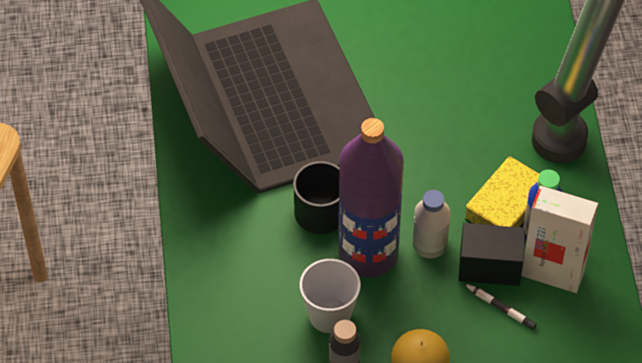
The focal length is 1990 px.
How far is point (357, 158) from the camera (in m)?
2.687
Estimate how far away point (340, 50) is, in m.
3.112
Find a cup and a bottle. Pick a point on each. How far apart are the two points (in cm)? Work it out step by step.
Cup: at (329, 293), depth ≈ 285.9 cm
Bottle: at (431, 225), depth ≈ 284.0 cm
Gap across the image ≈ 17.4 cm
Depth gap = 285.9 - 284.0 = 1.9 cm
Distance = sqrt(gap across the image^2 + depth gap^2) = sqrt(17.4^2 + 1.9^2) = 17.5 cm
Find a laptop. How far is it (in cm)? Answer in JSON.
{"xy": [265, 90], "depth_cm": 306.7}
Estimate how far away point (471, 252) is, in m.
2.836
